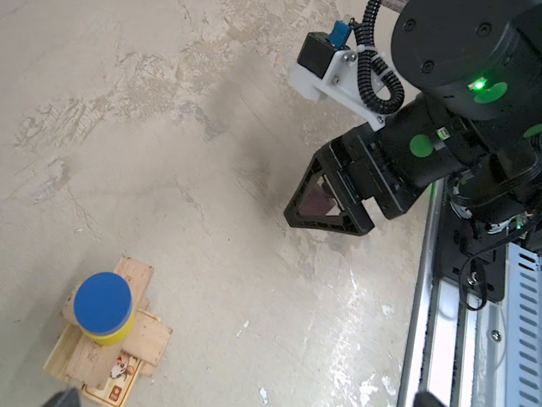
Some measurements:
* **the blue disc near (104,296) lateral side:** left
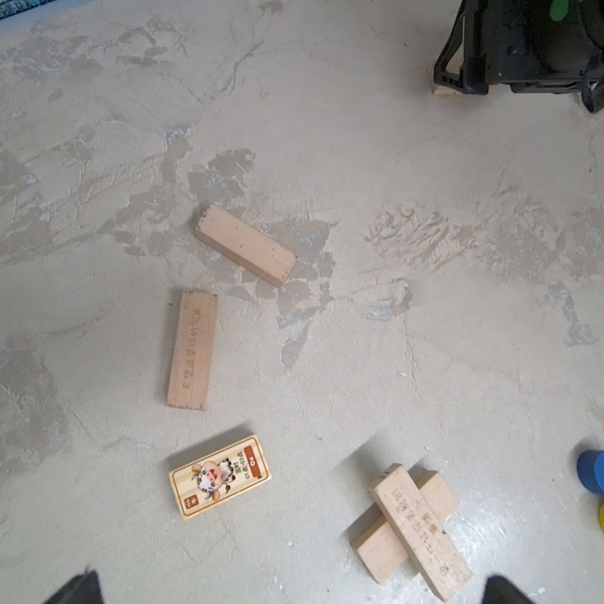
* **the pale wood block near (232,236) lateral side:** left
